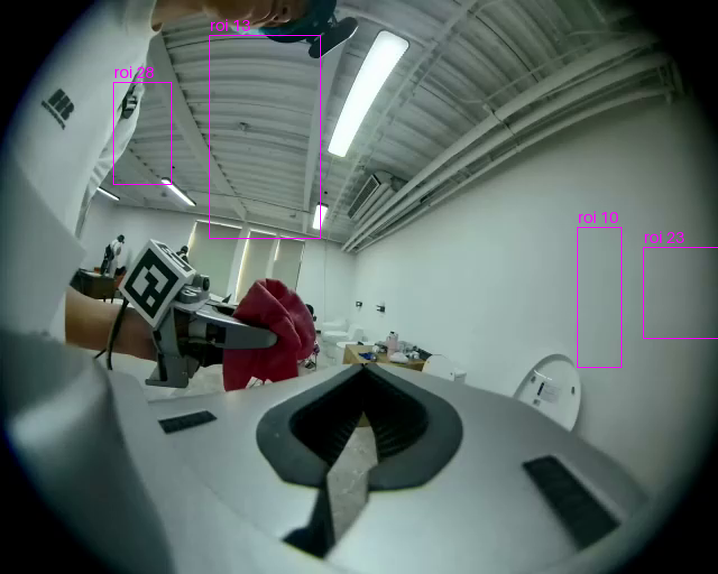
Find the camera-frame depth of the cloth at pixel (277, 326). about 0.20 m
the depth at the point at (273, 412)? about 0.05 m
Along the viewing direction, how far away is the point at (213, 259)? about 3.82 m
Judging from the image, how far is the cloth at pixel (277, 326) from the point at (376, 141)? about 2.13 m
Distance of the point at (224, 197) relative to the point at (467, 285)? about 4.85 m
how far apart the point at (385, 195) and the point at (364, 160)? about 0.55 m
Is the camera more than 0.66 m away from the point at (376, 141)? yes
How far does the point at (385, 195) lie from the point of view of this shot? about 2.19 m
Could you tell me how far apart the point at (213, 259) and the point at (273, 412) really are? about 5.58 m
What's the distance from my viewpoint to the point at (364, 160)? about 1.89 m
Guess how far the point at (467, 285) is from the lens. about 1.41 m
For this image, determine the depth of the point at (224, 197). about 3.05 m
